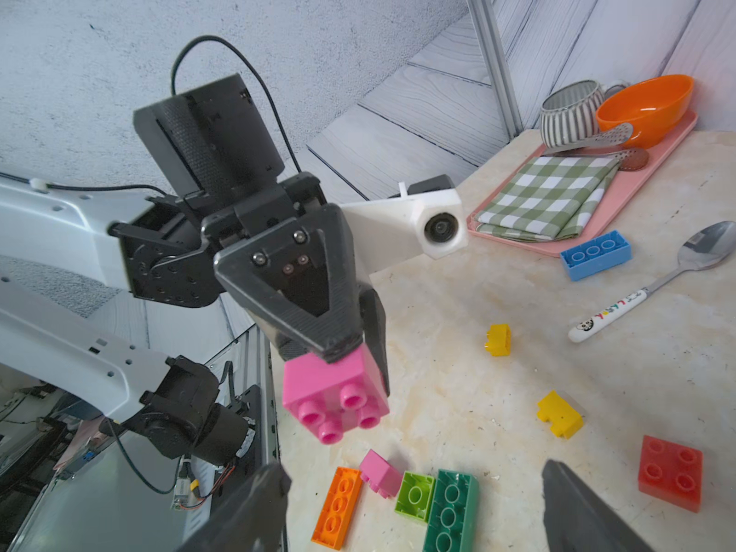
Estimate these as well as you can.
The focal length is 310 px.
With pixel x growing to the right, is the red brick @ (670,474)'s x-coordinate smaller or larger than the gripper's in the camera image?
Larger
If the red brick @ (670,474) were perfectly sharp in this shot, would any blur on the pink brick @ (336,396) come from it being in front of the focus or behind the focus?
In front of the focus
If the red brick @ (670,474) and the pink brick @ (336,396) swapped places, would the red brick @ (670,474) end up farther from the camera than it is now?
No
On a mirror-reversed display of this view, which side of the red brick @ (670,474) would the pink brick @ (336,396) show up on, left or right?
Right
